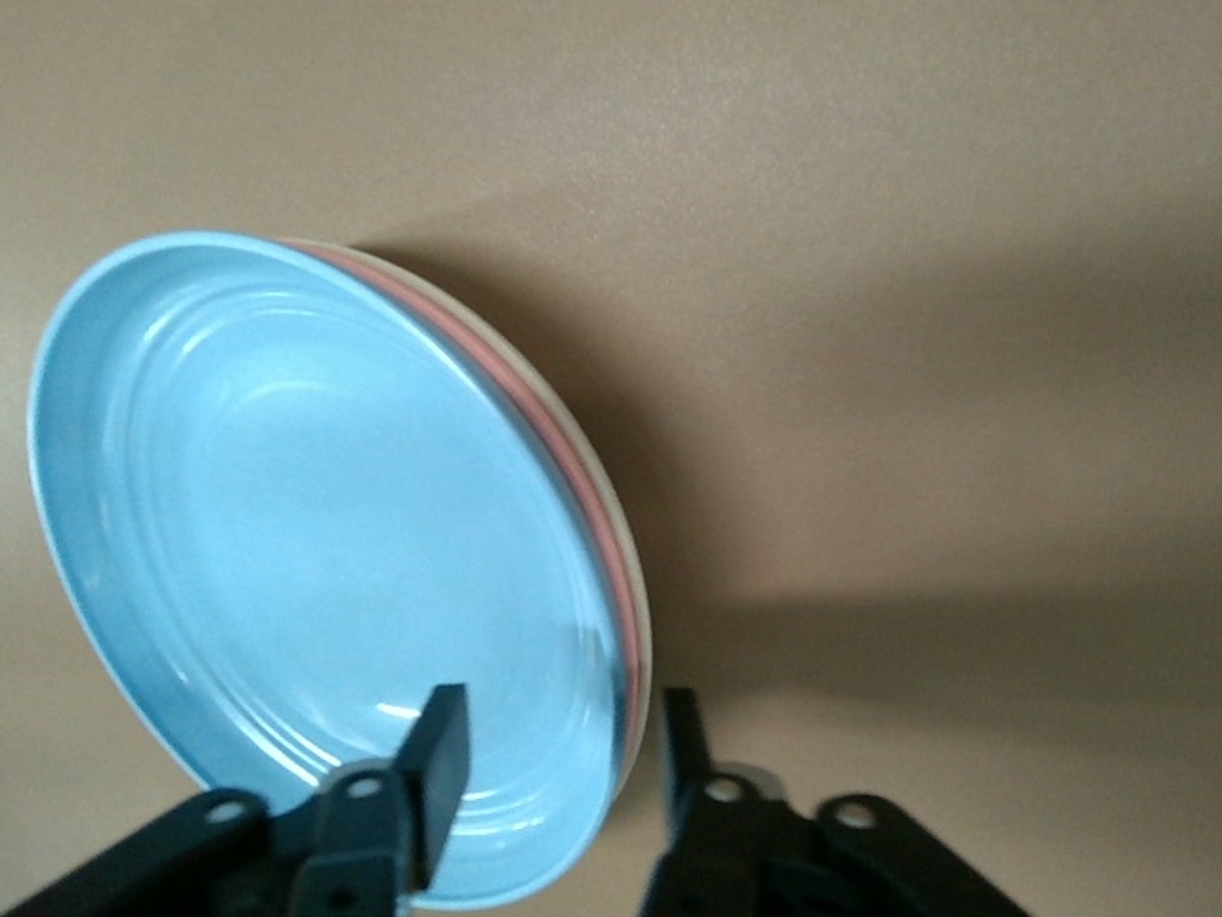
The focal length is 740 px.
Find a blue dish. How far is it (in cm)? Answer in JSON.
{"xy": [323, 554], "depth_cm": 21.5}
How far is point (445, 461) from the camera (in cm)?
18.9
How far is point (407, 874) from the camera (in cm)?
10.5
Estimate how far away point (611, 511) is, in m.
0.169
